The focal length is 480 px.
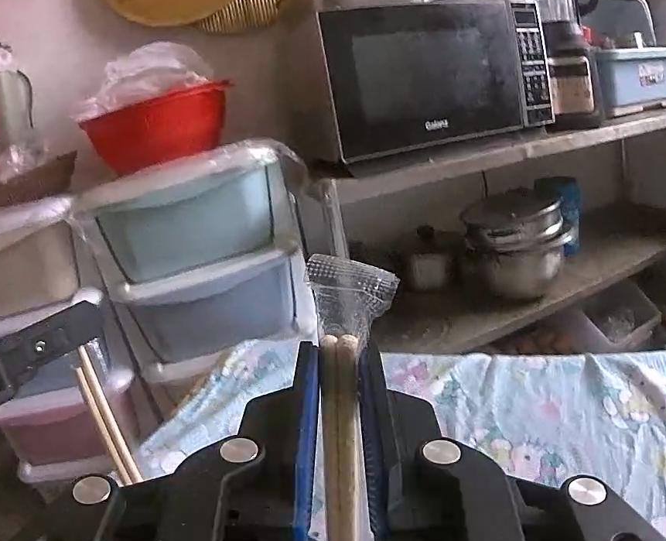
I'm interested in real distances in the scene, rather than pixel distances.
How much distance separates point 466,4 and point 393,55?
0.626 feet

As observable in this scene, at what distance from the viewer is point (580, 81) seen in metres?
0.853

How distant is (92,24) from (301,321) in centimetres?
79.1

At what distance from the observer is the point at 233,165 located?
700mm

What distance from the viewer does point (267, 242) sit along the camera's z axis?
0.806 meters

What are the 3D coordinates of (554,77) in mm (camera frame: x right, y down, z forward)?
(465, -398, 860)

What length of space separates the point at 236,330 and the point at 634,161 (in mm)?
1387

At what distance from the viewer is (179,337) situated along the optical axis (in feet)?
2.601

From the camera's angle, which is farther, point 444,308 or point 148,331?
point 444,308

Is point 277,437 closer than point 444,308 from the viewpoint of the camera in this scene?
Yes

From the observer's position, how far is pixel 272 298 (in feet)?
2.685

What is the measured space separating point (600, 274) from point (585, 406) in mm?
688

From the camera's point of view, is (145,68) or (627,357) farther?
(145,68)

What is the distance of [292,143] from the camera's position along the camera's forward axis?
1020 millimetres

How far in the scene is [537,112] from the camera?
0.849m

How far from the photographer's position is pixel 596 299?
1.140 m

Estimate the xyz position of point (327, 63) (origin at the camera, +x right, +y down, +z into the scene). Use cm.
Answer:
(-0.9, -32.4, 69.9)
